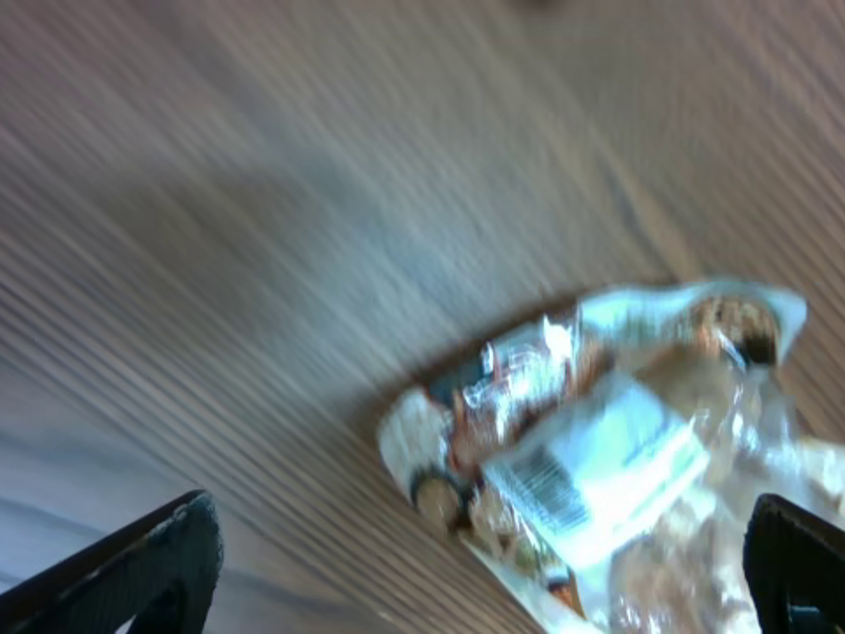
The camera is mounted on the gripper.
Side to side, the width of the barcode is about 1.3 centimeters.
The barcode sits 15.5 centimeters from the camera.
In the real world, the longest dimension of the barcode is about 2.2 centimeters.
